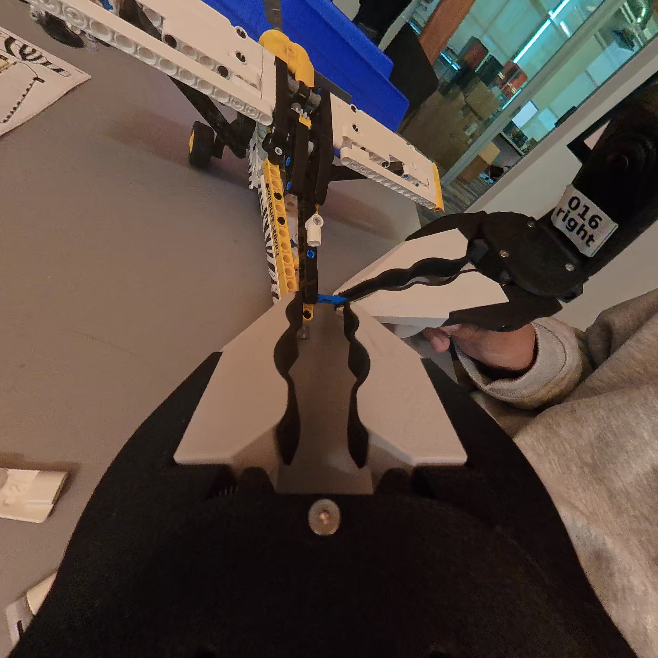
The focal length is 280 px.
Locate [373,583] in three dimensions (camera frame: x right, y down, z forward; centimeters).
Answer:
(0.7, 3.9, 4.3)

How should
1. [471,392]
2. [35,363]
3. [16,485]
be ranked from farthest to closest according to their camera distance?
[471,392] > [35,363] > [16,485]

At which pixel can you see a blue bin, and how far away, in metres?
[338, 46], 0.300 metres

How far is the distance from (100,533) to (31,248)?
6.09 inches

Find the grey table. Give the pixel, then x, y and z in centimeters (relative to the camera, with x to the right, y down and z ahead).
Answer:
(107,284), at (-11.7, -2.3, 14.6)

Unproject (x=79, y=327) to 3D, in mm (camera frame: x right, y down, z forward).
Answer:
(-118, -1, 130)

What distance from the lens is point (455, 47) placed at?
400.4 cm

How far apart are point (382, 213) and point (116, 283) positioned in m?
0.332

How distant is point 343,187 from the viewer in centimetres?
35.9

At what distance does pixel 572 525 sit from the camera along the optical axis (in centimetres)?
15.5

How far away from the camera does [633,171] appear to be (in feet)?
0.437

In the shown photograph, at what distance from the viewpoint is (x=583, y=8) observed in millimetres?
3343

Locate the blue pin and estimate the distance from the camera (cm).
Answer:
[327, 299], 15.9 cm

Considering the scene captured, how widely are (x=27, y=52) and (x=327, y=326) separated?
0.286 meters

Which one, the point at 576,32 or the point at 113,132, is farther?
the point at 576,32

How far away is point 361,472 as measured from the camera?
170 mm

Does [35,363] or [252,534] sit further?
[35,363]

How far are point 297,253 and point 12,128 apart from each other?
0.585 feet

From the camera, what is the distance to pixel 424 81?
202.8cm

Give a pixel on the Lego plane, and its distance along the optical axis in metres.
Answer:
(284, 149), 0.168 metres

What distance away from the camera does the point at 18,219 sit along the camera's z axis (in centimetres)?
13.9
